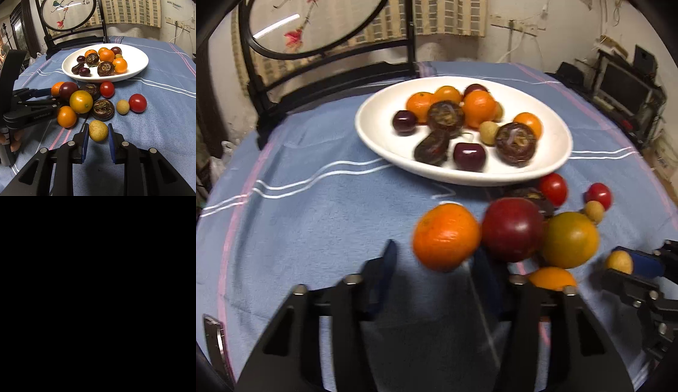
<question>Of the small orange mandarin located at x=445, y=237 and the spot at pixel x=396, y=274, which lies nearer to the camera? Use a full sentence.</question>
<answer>Between the small orange mandarin located at x=445, y=237 and the spot at pixel x=396, y=274, the lens is nearest to the small orange mandarin located at x=445, y=237.</answer>
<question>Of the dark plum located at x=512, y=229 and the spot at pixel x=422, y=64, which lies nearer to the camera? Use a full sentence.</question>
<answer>Between the dark plum located at x=512, y=229 and the spot at pixel x=422, y=64, the lens is nearest to the dark plum located at x=512, y=229.</answer>
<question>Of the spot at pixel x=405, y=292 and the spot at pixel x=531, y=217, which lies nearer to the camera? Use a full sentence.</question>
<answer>Between the spot at pixel x=405, y=292 and the spot at pixel x=531, y=217, the lens is nearest to the spot at pixel x=531, y=217.</answer>
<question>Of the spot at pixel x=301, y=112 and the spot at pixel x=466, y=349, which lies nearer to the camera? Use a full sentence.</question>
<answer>Between the spot at pixel x=301, y=112 and the spot at pixel x=466, y=349, the lens is nearest to the spot at pixel x=466, y=349.</answer>
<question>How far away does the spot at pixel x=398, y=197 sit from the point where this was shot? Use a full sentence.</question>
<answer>In camera coordinates, the spot at pixel x=398, y=197 has a depth of 0.15 meters.</answer>
